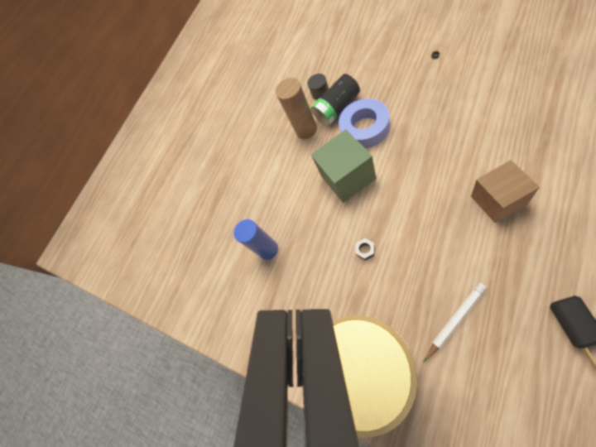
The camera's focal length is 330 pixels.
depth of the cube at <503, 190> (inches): 12.0
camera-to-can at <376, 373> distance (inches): 8.4
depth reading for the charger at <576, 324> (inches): 10.5
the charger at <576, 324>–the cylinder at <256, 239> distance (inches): 11.2
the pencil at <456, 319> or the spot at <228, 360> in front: pencil at <456, 319>
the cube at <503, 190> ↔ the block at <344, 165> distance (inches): 5.9
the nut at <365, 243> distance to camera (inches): 14.1
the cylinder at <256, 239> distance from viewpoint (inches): 13.5
